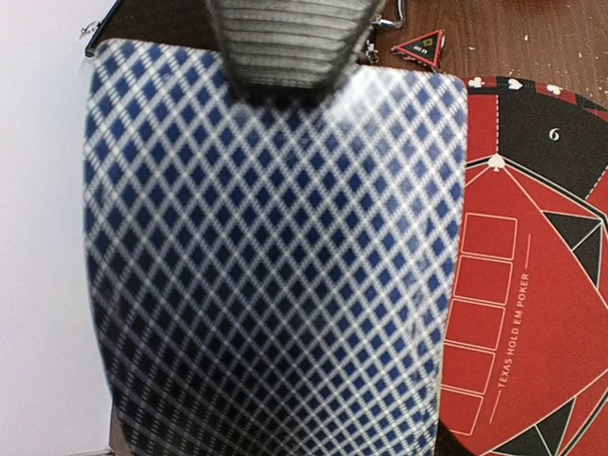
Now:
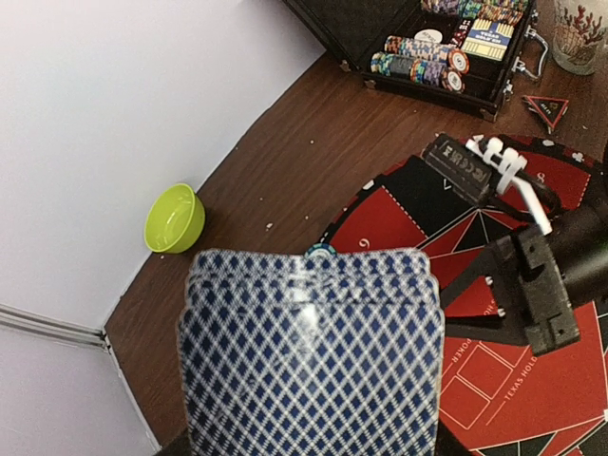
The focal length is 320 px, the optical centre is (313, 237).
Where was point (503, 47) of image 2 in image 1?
hidden
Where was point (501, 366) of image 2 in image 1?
[479, 354]
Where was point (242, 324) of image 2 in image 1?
moved
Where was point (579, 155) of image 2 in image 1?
[477, 79]
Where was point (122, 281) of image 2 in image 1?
[106, 398]
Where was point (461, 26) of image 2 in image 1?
hidden
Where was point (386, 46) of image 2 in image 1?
hidden
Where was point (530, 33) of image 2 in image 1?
out of view
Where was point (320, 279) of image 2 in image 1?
moved
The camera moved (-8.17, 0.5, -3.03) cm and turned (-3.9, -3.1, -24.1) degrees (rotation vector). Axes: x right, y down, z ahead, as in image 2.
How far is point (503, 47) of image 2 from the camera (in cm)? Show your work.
In image 1: hidden, so can't triangulate
Estimated depth: about 34.8 cm
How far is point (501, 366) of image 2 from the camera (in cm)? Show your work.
In image 1: (479, 354)
Lens distortion: too large to triangulate
Estimated depth: about 25.3 cm
